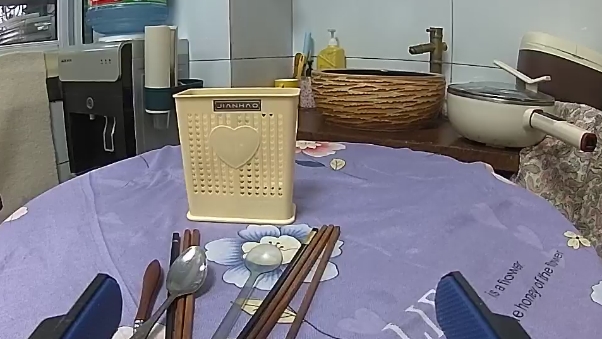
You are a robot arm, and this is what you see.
Would the holder make it through a 20 cm-wide passage? (yes/no)
Answer: yes
What's the depth to the purple flowered tablecloth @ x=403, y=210 in cm? Leave out the unit.
Answer: 46.7
Give me the range from the camera to the holder. [cm] Leave out the unit.
Answer: 44.1
Give an estimate of the distance between the holder @ x=237, y=159 and the purple flowered tablecloth. [cm] Leave out the unit.
Answer: 21.5
